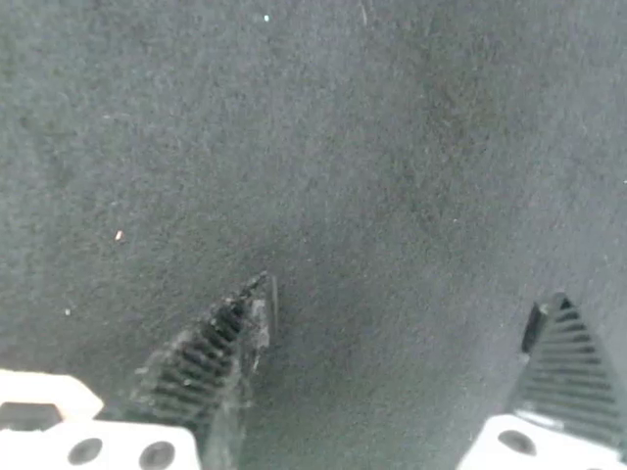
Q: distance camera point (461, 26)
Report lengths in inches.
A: The depth is 5.2 inches.
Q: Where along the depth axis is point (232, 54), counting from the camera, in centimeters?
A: I'd say 11.3 centimeters.
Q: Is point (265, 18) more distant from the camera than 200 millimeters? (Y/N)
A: N
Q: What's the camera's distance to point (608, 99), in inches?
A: Point (608, 99) sits about 6.2 inches away.
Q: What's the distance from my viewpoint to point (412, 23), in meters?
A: 0.126 meters from the camera.
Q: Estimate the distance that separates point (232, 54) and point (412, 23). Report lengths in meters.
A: About 0.052 meters apart.
